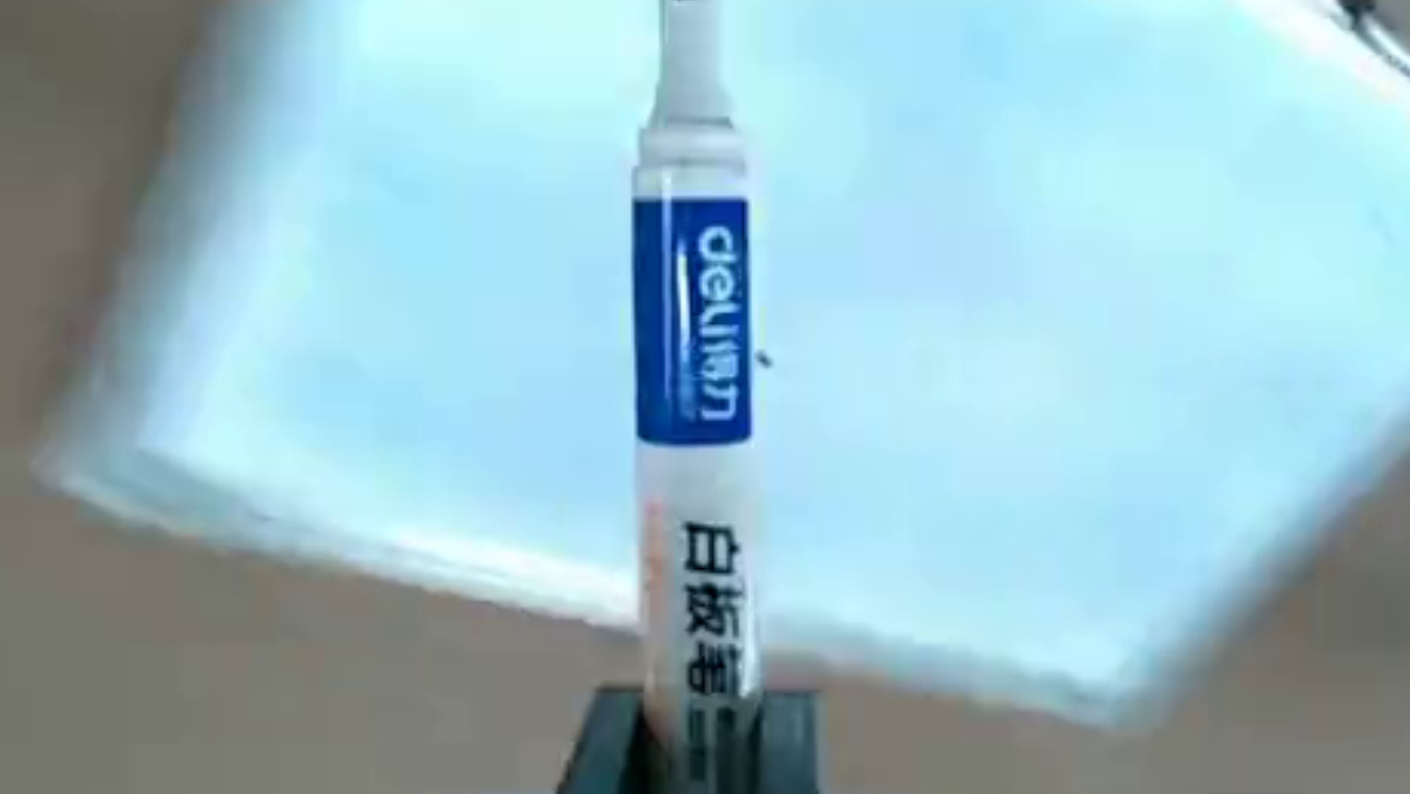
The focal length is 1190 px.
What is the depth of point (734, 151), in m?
0.130
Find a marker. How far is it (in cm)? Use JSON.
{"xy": [688, 188], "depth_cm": 12.9}
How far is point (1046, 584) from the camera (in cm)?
50.8
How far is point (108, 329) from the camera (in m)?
0.321
